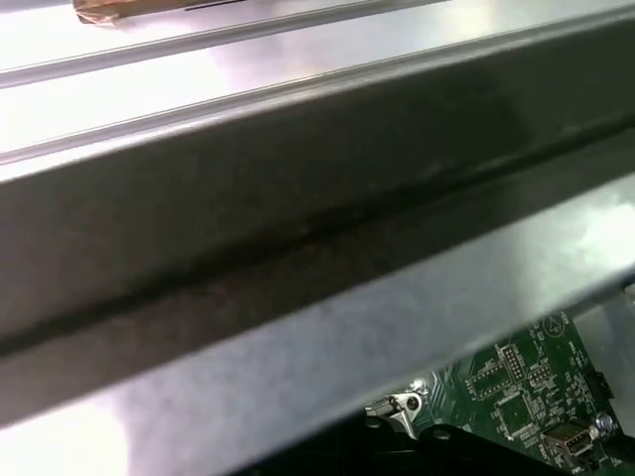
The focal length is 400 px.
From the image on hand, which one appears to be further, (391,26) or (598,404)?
(391,26)

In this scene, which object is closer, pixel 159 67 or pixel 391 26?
pixel 159 67

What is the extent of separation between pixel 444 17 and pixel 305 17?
87mm

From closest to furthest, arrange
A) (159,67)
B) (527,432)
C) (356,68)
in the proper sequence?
(527,432) → (159,67) → (356,68)

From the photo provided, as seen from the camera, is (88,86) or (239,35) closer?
(88,86)

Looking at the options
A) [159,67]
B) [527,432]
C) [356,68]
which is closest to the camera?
[527,432]

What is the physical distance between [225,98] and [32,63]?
0.093 metres

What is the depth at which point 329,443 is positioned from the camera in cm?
9.9

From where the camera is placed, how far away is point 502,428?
0.587 feet

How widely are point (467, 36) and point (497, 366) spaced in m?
0.194

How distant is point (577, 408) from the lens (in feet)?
0.618

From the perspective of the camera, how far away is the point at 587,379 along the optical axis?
19.1cm

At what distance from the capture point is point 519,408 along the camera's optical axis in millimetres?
182

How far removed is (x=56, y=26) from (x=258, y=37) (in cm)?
10.0

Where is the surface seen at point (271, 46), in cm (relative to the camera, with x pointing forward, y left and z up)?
(21.6, 2.4, 10.8)

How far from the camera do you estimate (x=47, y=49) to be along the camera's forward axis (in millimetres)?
191

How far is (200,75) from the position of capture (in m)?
0.205

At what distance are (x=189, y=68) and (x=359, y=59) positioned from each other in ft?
0.310

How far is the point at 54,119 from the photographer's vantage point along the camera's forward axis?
0.186 meters

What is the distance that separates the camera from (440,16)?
9.46 inches

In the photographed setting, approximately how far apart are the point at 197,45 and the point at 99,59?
0.161 ft

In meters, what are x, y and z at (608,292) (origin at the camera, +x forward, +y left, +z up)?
(0.222, -0.167, -0.029)

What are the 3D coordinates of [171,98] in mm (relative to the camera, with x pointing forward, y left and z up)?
(199, 73, 73)
